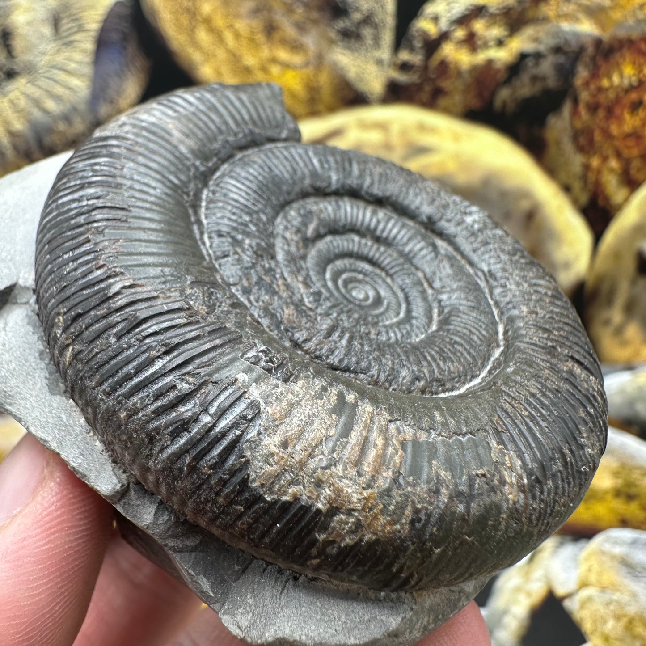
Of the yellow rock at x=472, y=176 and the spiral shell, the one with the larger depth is the yellow rock.
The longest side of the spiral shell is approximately 7.8 cm.
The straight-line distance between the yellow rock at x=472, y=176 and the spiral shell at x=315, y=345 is 9.2 cm.
